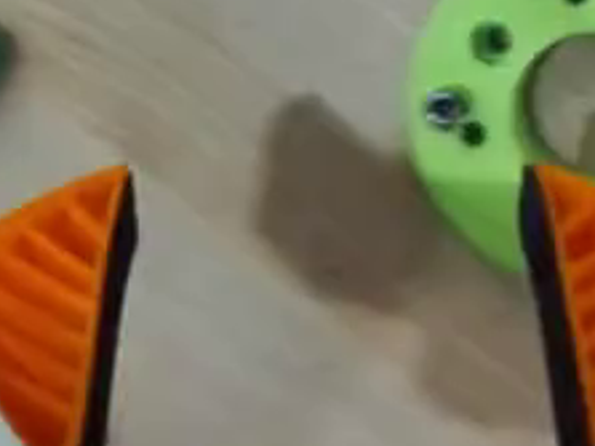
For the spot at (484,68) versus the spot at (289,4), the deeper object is the spot at (289,4).
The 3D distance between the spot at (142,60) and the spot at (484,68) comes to 10.6 centimetres.
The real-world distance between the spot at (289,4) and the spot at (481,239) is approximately 8.2 centimetres.
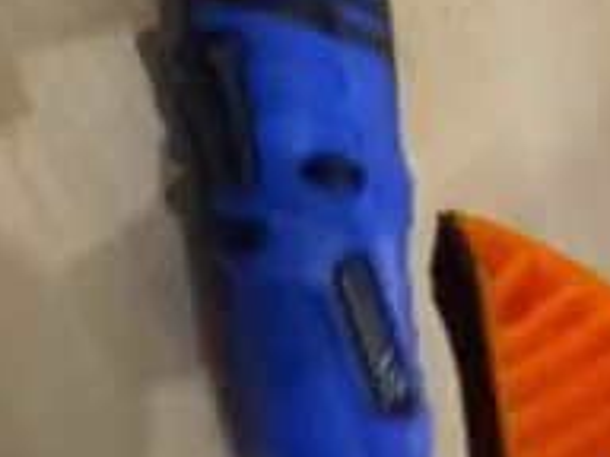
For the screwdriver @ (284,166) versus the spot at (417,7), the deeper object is the spot at (417,7).
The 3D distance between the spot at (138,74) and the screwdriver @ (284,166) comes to 4.0 centimetres.
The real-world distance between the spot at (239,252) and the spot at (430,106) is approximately 8.9 centimetres.
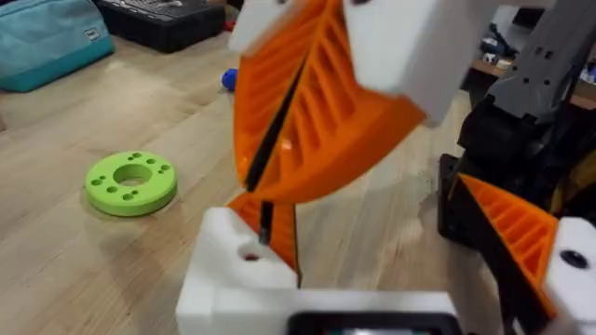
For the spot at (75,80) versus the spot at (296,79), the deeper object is the spot at (75,80).
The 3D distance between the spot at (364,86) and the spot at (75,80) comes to 56.5 centimetres.
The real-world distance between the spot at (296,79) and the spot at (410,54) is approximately 5.6 centimetres.
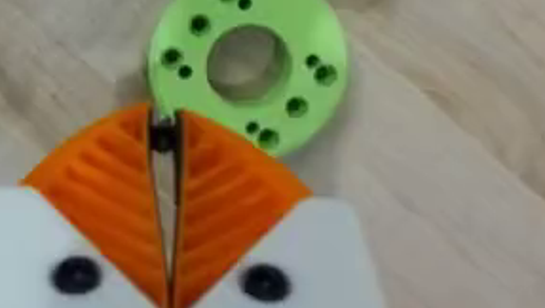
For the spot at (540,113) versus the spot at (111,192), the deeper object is the spot at (540,113).
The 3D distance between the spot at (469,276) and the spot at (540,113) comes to 8.8 centimetres.
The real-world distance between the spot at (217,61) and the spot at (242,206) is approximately 16.8 centimetres.
